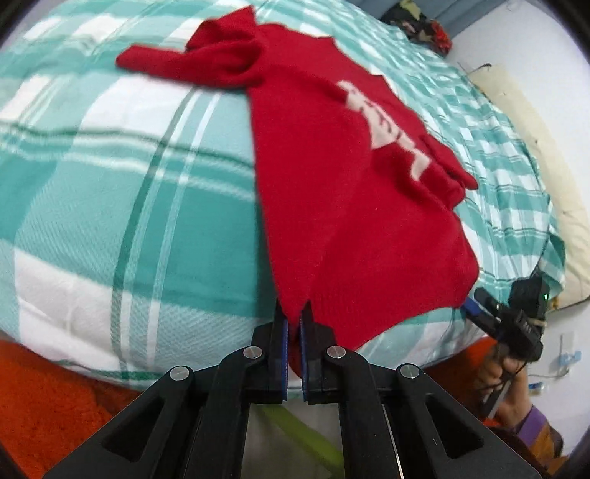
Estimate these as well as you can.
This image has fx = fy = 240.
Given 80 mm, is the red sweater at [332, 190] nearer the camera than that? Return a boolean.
False

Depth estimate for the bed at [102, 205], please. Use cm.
About 10.9 cm.

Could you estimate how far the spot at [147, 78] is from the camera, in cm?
Looks like 14.5 cm.

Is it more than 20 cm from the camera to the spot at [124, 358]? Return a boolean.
False

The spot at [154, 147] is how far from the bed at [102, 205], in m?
About 0.054 m, straight-line.

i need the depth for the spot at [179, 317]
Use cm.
Estimated at 11.8 cm.

